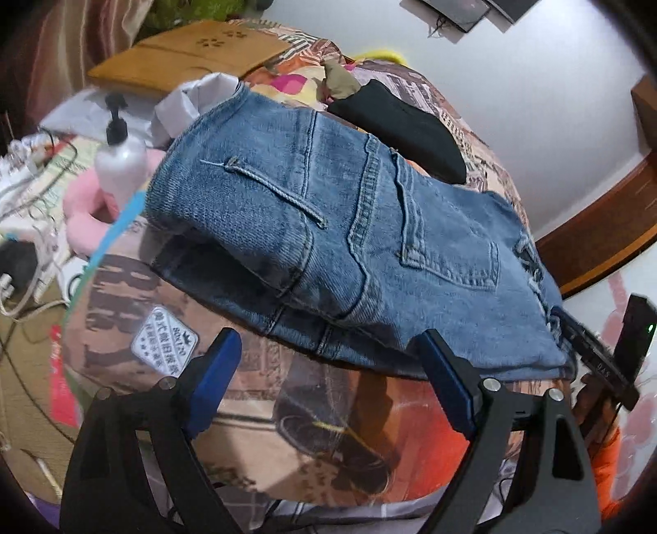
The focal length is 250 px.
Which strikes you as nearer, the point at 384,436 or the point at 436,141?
the point at 384,436

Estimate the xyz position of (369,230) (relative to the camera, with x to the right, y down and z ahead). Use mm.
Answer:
(22, -19, 137)

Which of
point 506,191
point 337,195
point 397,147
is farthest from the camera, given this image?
point 506,191

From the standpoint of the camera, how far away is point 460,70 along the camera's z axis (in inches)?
42.08

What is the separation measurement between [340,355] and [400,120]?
1.263 ft

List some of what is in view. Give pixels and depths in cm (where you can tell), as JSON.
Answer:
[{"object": "pink cushion", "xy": [86, 222]}, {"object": "patterned bedspread", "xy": [287, 419], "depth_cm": 10.0}, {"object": "white pump bottle", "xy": [119, 160]}]

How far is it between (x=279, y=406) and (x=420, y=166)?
0.393 metres

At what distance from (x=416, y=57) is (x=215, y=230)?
5.631ft

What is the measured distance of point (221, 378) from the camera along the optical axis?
0.082 m

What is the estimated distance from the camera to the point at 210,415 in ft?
0.220

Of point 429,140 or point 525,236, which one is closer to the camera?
point 525,236

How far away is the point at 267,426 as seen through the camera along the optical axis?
9.5 centimetres

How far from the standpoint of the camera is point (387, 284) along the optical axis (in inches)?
4.88

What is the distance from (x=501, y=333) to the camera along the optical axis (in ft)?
0.492

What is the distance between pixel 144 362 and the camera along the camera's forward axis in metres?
0.082

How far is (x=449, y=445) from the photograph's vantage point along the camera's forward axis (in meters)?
0.110

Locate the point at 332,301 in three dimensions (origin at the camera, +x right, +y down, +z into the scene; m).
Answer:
(0.001, 0.015, 0.104)

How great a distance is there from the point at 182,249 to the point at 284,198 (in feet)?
0.189
